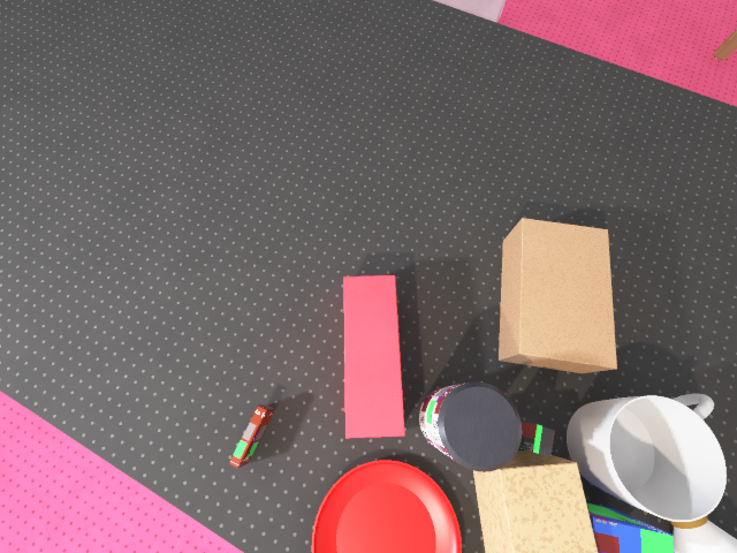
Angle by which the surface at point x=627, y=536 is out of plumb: 90°
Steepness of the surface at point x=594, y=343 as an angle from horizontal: 0°
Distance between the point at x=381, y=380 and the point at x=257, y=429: 13.5 centimeters
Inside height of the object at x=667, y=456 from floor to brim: 7.4 centimeters
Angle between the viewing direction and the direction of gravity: 19°
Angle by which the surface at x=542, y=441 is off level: 0°
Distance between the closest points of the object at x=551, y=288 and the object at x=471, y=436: 5.5 centimeters
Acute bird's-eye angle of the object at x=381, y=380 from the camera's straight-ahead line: 2°
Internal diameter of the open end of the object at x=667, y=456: 9.6 centimeters
